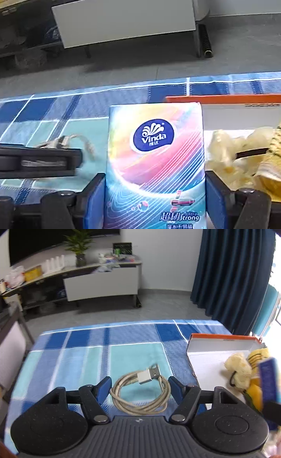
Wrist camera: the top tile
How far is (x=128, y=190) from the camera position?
128mm

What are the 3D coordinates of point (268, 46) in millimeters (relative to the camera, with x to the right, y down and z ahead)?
(638, -340, 1332)

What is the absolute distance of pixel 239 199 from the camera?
9.4 centimetres

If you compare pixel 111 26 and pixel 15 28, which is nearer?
pixel 111 26

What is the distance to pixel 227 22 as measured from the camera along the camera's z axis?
62.48 inches

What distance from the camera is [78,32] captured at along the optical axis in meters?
1.24

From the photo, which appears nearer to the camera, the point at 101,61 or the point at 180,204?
the point at 180,204

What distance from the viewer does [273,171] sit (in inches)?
7.82

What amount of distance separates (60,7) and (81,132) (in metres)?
0.94

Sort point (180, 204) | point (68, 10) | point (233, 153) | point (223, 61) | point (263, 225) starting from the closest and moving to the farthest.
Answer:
point (263, 225) < point (180, 204) < point (233, 153) < point (68, 10) < point (223, 61)

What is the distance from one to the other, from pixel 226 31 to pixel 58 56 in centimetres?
100.7

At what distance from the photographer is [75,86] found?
4.482ft

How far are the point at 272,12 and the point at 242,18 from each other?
7.54 inches

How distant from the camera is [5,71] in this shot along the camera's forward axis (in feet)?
5.56

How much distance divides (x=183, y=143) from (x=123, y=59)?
4.544 feet

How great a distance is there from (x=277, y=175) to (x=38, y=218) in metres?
0.17

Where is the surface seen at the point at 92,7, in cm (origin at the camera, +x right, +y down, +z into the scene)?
(-20.6, -44.6, 115.7)

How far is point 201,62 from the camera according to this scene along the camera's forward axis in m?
1.31

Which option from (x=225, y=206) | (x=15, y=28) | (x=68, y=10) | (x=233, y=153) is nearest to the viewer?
(x=225, y=206)

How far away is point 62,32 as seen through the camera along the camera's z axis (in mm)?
1243

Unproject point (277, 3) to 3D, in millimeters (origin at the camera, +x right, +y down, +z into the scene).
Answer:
(786, -638, 1462)

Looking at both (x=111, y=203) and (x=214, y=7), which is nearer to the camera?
(x=111, y=203)

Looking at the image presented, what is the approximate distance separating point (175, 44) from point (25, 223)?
150.7 centimetres
